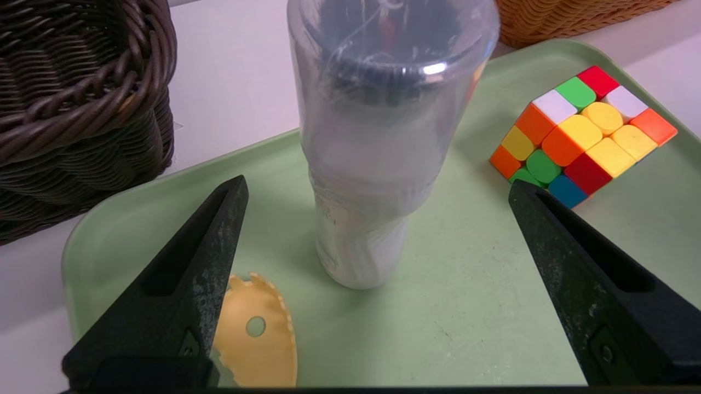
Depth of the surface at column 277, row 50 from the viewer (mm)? ~273 millimetres.
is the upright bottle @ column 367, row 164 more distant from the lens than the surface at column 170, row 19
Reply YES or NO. NO.
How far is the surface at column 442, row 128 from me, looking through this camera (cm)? ~7.5 centimetres.
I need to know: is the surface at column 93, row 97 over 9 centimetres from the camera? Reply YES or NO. YES.
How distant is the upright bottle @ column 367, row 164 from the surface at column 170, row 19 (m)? ~0.115 metres.
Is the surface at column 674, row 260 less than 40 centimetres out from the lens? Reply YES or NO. YES.
